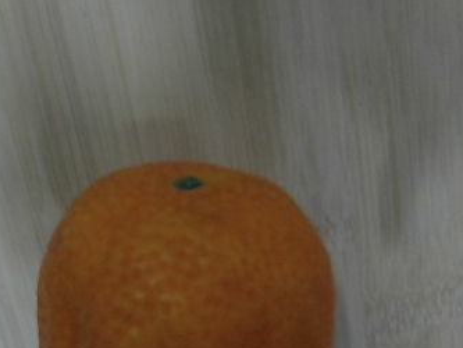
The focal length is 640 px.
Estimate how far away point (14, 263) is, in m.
0.20
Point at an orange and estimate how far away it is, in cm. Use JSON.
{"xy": [187, 287], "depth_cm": 12.9}
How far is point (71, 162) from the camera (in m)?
0.18
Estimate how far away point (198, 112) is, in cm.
18.2
